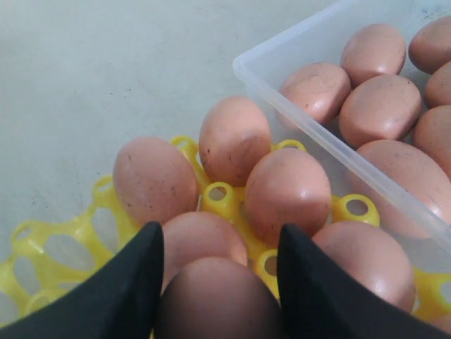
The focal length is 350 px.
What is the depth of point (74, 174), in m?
0.273
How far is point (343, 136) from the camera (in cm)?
22.6
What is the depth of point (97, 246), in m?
0.208
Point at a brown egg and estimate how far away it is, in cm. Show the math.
Location: (198, 308)
Endpoints: (161, 298), (274, 298)
Size in pixels = 274 - 161 = 113 px
Real size ~ 2.4 cm
Depth = focal length * real size / size in pixels = 350 * 2.4 / 113 = 7.4 cm
